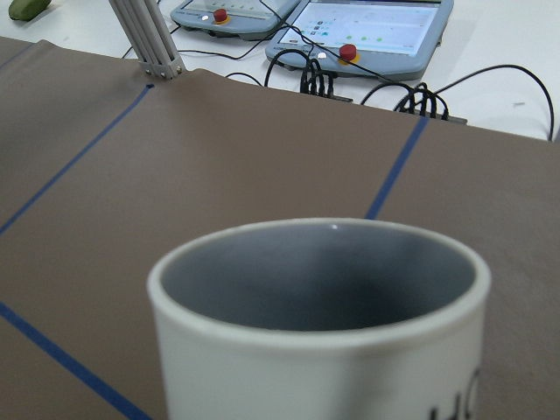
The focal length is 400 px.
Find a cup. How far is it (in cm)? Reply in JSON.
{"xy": [298, 318], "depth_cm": 14.7}
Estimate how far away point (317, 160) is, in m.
0.454
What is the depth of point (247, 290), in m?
0.139
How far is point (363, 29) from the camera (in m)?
0.738
